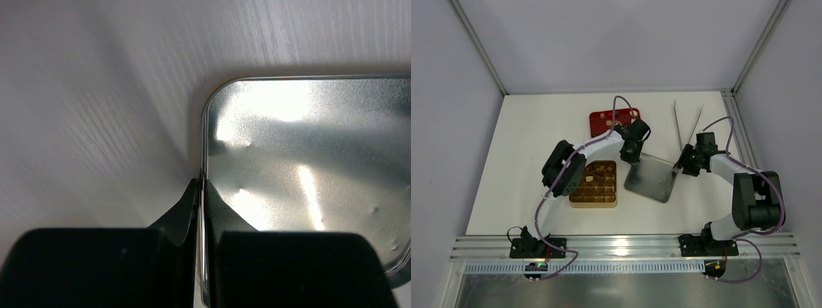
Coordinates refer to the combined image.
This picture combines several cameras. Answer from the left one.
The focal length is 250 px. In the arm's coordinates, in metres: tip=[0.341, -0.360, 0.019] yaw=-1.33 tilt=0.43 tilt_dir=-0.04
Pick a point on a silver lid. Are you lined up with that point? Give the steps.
Silver lid: at (308, 167)
Where the gripper would land: (200, 186)
Error right in the image ≈ 0.064 m
Error up in the image ≈ 0.010 m
Image right, in the arm's axes = (cos(yaw), sin(yaw)) = (cos(-1.33), sin(-1.33)) = (0.238, -0.971)
Image up, in the arm's axes = (-sin(yaw), cos(yaw)) = (0.971, 0.238)
Move = error right × image right + error up × image up = 0.064 × (0.238, -0.971) + 0.010 × (0.971, 0.238) = (0.025, -0.060) m
Goal = tip + move = (0.341, -0.360) + (0.025, -0.060) = (0.366, -0.420) m
Distance to move = √(0.025² + (-0.060)²) = 0.065 m
Lined up (within 0.02 m)? 0.065 ≥ 0.02, so no
